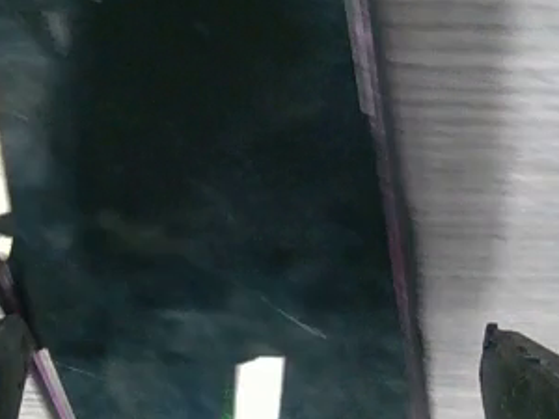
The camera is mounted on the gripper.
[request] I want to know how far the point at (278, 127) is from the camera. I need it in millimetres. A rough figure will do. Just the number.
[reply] 131
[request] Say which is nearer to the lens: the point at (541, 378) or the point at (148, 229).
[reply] point at (541, 378)
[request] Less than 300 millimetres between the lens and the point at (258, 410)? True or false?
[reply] true
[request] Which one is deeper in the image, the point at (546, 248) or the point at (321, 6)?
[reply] point at (546, 248)
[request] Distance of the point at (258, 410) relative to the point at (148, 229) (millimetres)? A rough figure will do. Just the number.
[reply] 45
